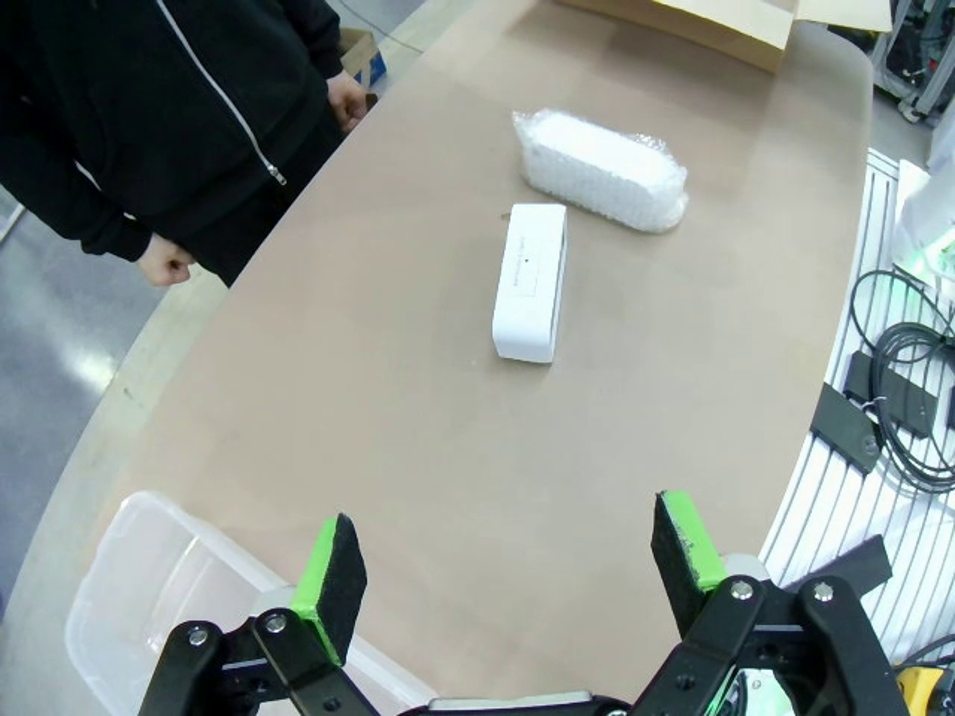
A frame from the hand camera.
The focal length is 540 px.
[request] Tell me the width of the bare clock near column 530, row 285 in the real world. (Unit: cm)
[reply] 5
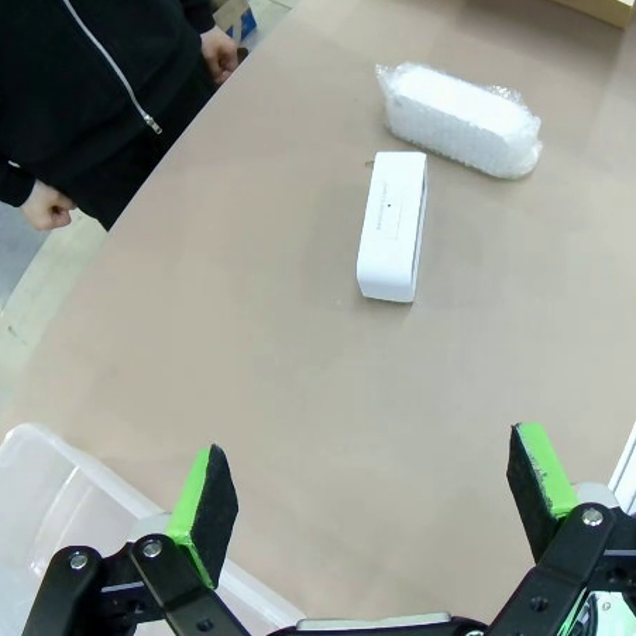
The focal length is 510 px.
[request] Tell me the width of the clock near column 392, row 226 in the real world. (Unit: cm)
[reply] 5
